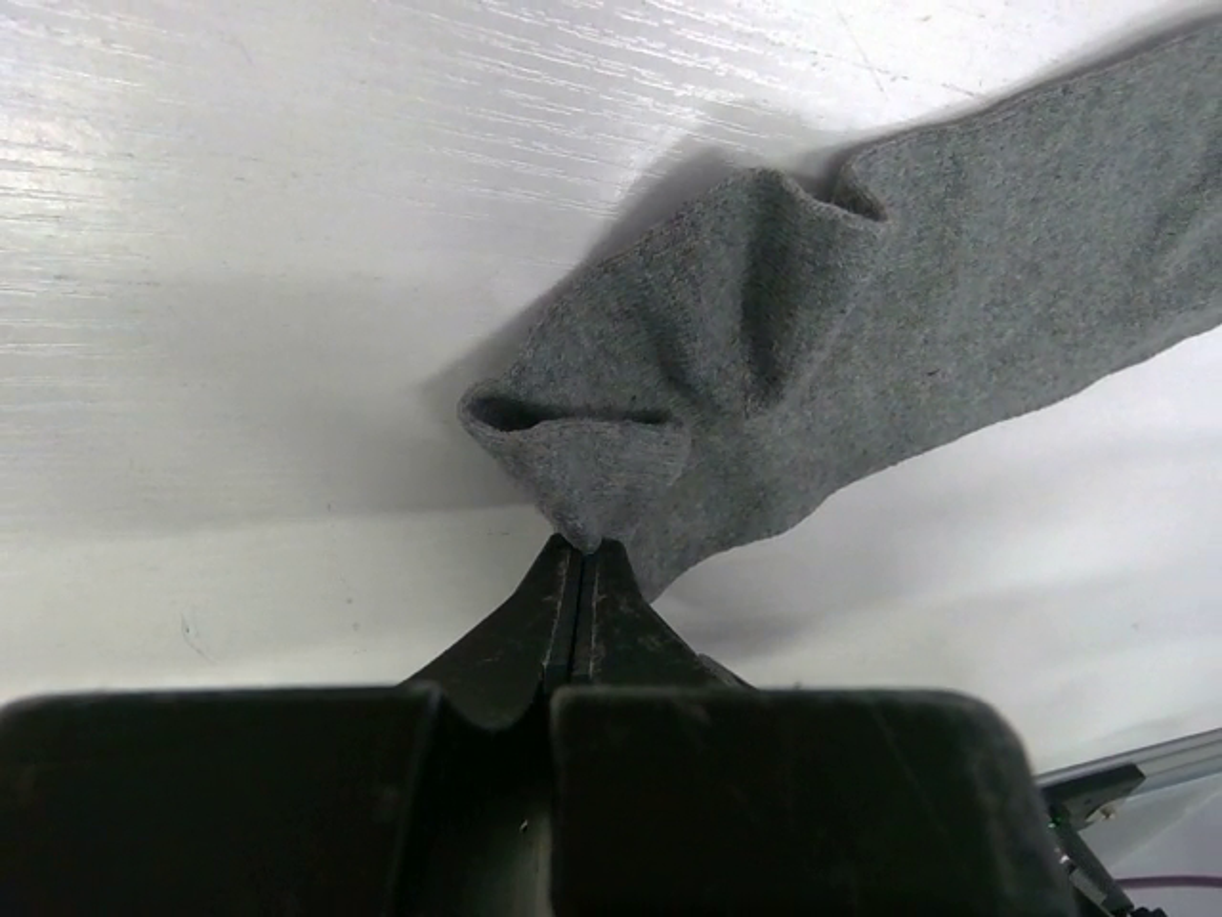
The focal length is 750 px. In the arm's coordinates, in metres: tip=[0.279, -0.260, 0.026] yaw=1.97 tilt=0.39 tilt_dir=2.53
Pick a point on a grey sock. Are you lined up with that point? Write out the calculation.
Grey sock: at (787, 342)
Spot straight below the gripper: (564, 499)
Error right in the image ≈ 0.037 m
Error up in the image ≈ 0.041 m
Image right, in the arm's axes = (cos(yaw), sin(yaw)) = (cos(1.97), sin(1.97)) = (-0.389, 0.921)
Image up, in the arm's axes = (-sin(yaw), cos(yaw)) = (-0.921, -0.389)
Move = error right * image right + error up * image up = 0.037 * (-0.389, 0.921) + 0.041 * (-0.921, -0.389) = (-0.052, 0.018) m
Goal = tip + move = (0.279, -0.260) + (-0.052, 0.018) = (0.227, -0.242) m
Distance to move = sqrt((-0.052)^2 + 0.018^2) = 0.055 m
Lined up (within 0.02 m)? 0.055 >= 0.02, so no
